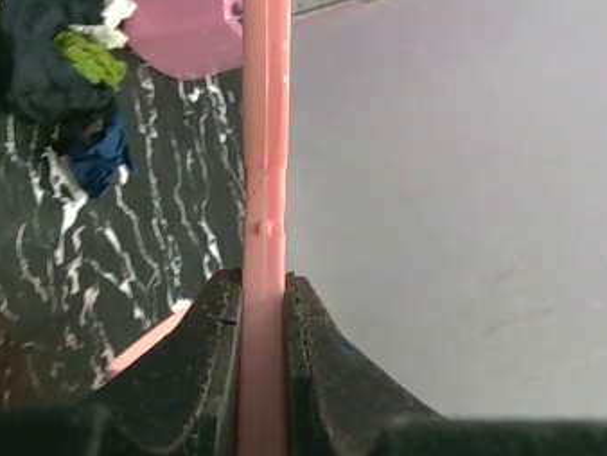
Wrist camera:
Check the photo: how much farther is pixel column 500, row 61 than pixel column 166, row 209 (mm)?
About 92 mm
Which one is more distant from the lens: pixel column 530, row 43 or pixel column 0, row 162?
Pixel column 530, row 43
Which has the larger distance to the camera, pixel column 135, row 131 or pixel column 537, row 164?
Pixel column 537, row 164
